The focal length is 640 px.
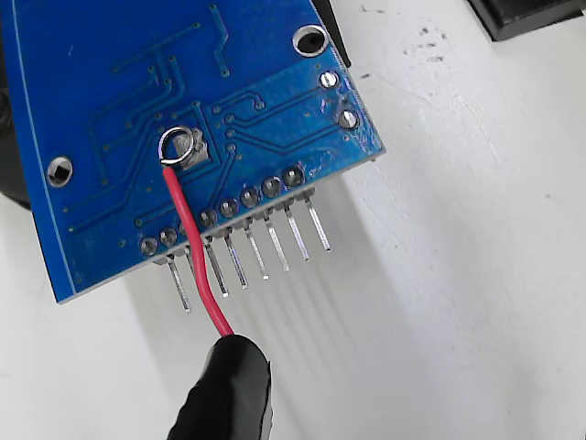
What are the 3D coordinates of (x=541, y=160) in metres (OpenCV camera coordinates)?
(0.080, -0.021, 0.205)

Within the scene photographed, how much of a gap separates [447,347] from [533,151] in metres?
0.074

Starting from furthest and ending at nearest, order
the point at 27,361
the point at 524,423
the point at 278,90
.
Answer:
the point at 27,361, the point at 524,423, the point at 278,90

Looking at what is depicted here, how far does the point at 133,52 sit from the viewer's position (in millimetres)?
152

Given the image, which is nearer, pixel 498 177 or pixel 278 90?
pixel 278 90

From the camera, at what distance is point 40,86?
0.157 m

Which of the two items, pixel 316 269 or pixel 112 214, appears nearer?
pixel 112 214

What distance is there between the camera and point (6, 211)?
24.6cm

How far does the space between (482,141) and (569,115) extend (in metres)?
0.035

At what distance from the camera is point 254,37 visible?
147mm

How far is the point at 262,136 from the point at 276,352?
0.095 m

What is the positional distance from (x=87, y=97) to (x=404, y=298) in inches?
4.71

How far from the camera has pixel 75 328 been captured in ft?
0.754

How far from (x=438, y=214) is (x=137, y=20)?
11.6 centimetres

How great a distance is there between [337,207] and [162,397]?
9.4 cm

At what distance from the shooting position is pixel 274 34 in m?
0.146

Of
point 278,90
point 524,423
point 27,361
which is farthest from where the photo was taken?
point 27,361

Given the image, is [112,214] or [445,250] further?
[445,250]

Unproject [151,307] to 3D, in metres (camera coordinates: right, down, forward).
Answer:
(-0.058, 0.031, 0.225)

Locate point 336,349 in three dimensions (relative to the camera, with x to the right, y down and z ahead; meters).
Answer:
(0.009, 0.043, 0.209)

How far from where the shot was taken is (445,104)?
8.46 inches

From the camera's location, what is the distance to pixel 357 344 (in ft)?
0.682

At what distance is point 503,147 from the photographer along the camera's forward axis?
209 millimetres
